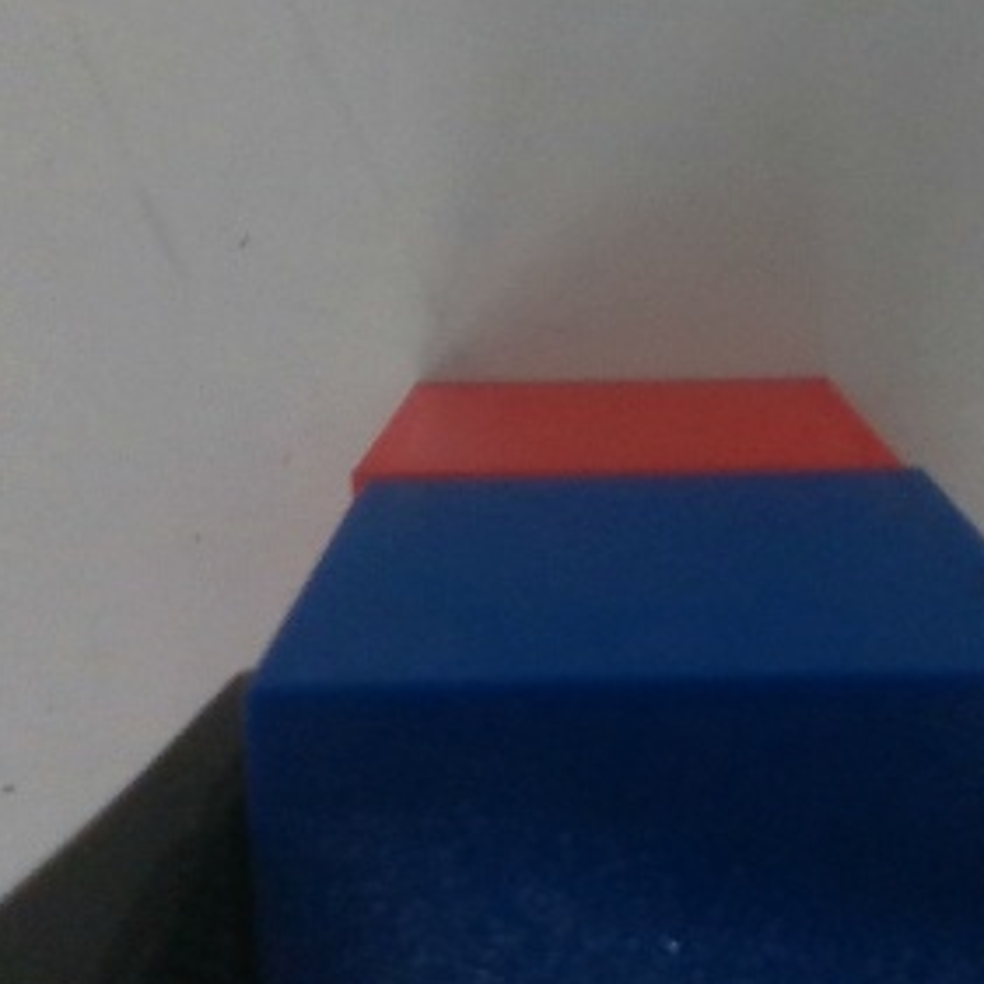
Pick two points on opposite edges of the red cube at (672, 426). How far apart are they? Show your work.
Actual size ≈ 5.4 cm
Edge pixels: (377, 438), (864, 419)
Apparent size = √((864 - 377)² + (438 - 419)²) = 487 px
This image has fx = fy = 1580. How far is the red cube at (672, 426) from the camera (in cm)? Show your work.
Distance = focal length · actual size / apparent size = 1580 · 5.4 / 487 = 17.5 cm
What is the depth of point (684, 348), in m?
0.192
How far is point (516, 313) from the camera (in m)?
0.189
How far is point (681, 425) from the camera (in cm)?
17.1
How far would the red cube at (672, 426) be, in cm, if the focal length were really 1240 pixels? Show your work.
Distance = focal length · actual size / apparent size = 1240 · 5.4 / 487 = 13.7 cm
